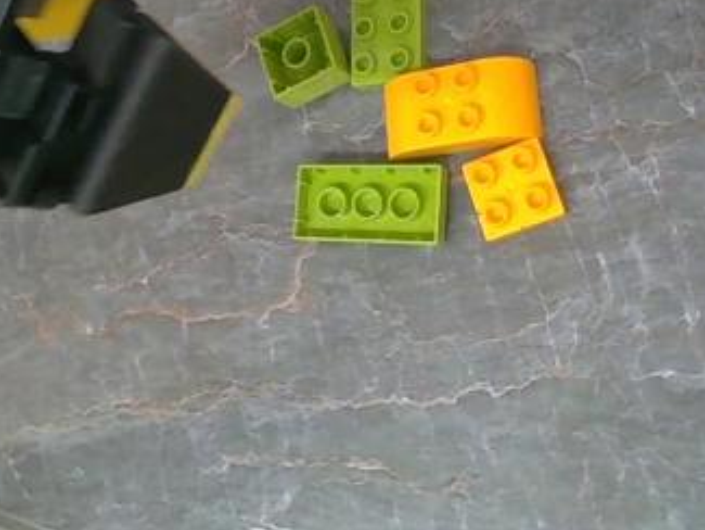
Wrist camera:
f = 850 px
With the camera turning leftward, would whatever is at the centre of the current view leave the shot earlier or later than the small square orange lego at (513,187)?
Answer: later
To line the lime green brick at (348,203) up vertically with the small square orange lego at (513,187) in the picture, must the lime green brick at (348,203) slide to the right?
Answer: yes
